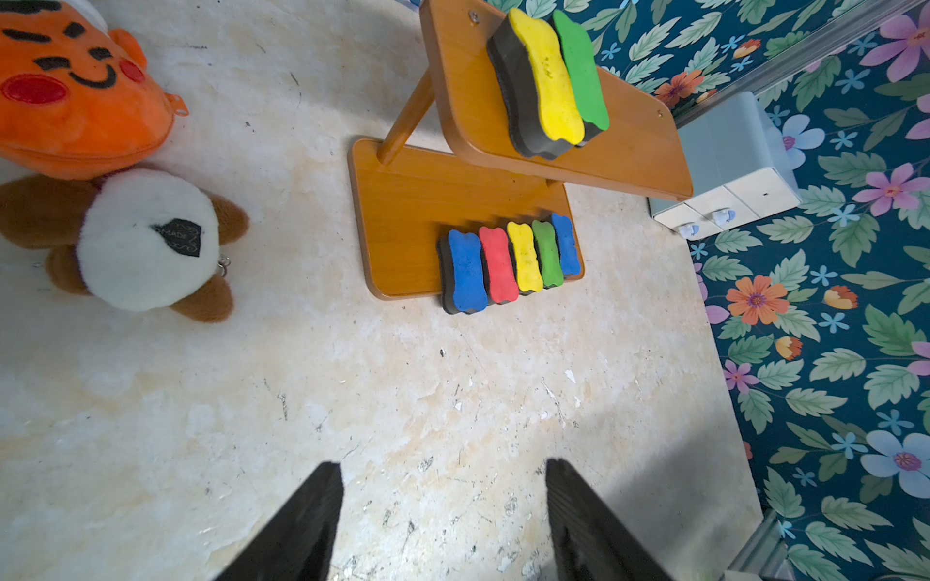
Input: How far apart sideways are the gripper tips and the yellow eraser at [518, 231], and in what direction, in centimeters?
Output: Right by 7.2 cm.
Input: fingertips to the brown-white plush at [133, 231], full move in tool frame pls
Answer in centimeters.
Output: Left by 16.2 cm, up by 4.0 cm, forward by 10.0 cm.
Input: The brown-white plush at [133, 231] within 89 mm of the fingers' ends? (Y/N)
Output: N.
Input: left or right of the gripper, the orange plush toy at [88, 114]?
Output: Left.
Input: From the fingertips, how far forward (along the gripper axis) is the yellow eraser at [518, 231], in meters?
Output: 0.271 m.
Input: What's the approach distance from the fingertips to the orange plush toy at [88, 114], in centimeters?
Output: 11.2 cm.
